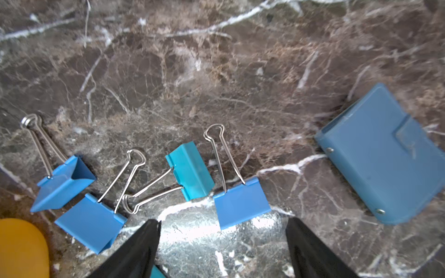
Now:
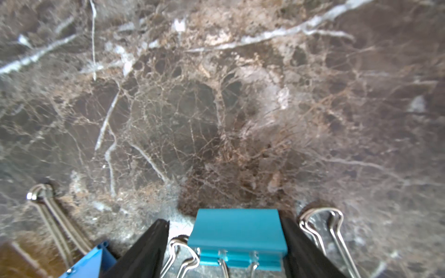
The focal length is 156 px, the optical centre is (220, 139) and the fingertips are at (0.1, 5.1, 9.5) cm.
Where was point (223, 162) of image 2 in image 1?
[164, 99]
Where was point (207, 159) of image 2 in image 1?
[154, 98]
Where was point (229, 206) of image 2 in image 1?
[167, 126]
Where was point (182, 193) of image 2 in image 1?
[138, 119]
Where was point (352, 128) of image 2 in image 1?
[231, 82]
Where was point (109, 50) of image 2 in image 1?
[97, 30]
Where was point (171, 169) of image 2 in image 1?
[131, 104]
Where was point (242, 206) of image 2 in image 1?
[174, 126]
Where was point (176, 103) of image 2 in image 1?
[137, 64]
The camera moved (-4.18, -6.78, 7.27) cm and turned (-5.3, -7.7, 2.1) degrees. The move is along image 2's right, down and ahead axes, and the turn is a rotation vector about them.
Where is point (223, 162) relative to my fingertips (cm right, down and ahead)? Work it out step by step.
In image 1: (164, 99)
Lens distortion: small, but non-square pixels can throw off triangulation
Depth by eye ≈ 10.0 cm
Right of the camera = (x − centre x) × depth ÷ focal length = (223 − 220) × 10.0 ÷ 156 = 0.2 cm
Down from the camera = (y − centre y) × depth ÷ focal length = (162 − 139) × 10.0 ÷ 156 = 1.5 cm
From the fingertips = (right, down, depth) − fingertips = (0.2, 1.5, 10.0) − (0.1, 5.1, 9.5) = (0.1, -3.6, 0.5) cm
Between the fingers? no
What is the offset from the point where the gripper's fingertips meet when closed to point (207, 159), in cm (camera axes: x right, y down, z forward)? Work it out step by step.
In image 1: (154, 98)
Lens distortion: small
With the camera's turn undone = (154, 98) rotated by (5.3, 7.7, -2.1) degrees = (174, 87)
Disparity in y = 87 − 159 = -72 px
Pixels from centre = 87 − 139 = -52 px
Depth = (focal length × move down − pixels from centre × move ahead) ÷ disparity = (156 × (-6.78) − (-52) × 7.27) ÷ (-72) = (-1057.68 − (-378.04)) ÷ (-72) = -679.64 ÷ (-72) = 9.4 cm
Right of the camera = (x − centre x) × depth ÷ focal length = (207 − 220) × 9.4 ÷ 156 = -0.8 cm
Down from the camera = (y − centre y) × depth ÷ focal length = (159 − 139) × 9.4 ÷ 156 = 1.2 cm
From the fingertips = (right, down, depth) − fingertips = (-0.8, 1.2, 9.4) − (0.1, 5.1, 9.5) = (-0.9, -3.9, -0.1) cm
Between the fingers? no
